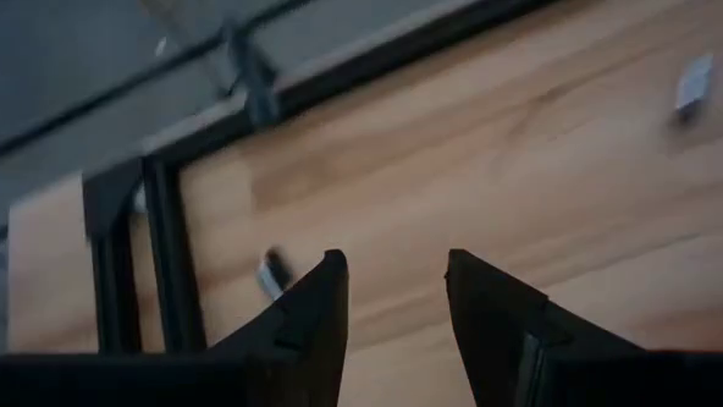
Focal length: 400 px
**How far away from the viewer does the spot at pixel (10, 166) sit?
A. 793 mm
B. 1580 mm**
B

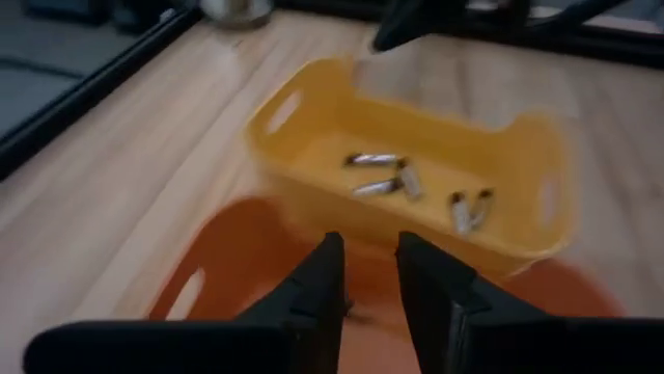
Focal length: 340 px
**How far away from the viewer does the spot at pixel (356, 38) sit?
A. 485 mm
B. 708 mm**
A

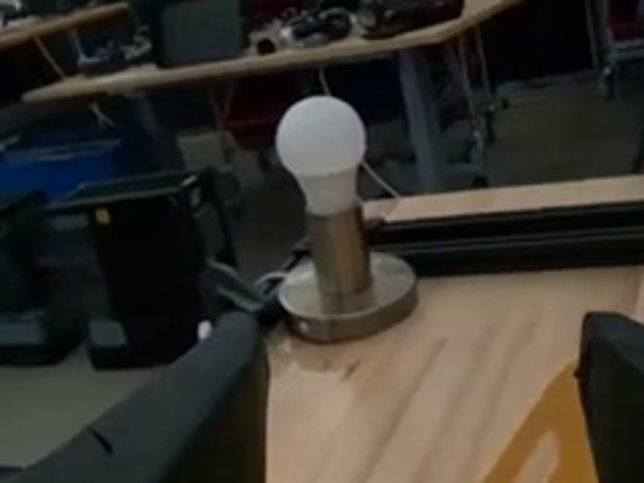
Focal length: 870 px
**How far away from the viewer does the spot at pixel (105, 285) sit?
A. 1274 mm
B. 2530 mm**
B

